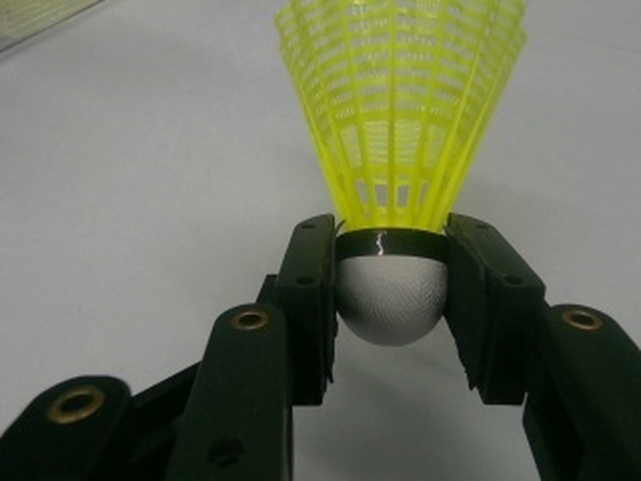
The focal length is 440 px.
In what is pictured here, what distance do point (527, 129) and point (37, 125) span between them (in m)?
0.243

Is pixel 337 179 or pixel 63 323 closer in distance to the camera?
pixel 337 179

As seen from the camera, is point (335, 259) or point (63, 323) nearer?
point (335, 259)

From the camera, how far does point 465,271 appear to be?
0.280 ft

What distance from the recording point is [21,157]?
217mm

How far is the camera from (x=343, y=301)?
0.095m

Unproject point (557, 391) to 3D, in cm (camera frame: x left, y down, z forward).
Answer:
(-3.4, 2.2, 6.0)

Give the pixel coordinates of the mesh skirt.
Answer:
(403, 103)

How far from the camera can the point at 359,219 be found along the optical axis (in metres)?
0.100

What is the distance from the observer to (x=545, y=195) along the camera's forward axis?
6.70 inches

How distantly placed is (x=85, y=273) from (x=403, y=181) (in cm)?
13.1

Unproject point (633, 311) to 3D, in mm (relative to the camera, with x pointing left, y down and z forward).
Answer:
(-104, 24, 136)

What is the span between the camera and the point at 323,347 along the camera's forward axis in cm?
7.9

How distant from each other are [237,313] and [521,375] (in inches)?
2.02

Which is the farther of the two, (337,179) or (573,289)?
(573,289)

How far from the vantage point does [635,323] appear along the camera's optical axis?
0.438 ft

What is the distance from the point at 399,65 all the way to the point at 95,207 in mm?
151

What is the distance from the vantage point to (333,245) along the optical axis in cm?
9.6

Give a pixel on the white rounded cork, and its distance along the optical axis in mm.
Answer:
(389, 301), 89 mm
